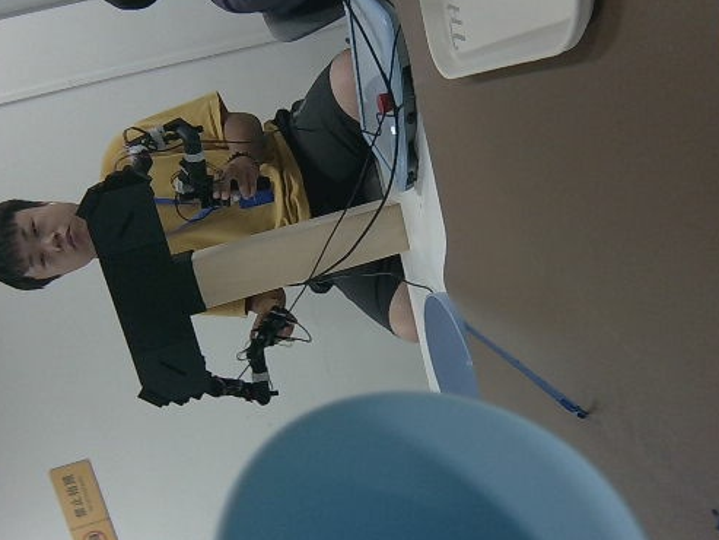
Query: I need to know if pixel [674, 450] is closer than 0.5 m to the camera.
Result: Yes
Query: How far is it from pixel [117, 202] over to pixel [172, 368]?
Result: 0.31 m
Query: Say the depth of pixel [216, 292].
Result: Roughly 1.23 m.
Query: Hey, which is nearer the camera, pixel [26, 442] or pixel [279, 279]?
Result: The closer one is pixel [279, 279].
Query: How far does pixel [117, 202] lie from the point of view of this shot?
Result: Estimated at 1.15 m.
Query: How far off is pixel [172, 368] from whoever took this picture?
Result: Close to 1.23 m.
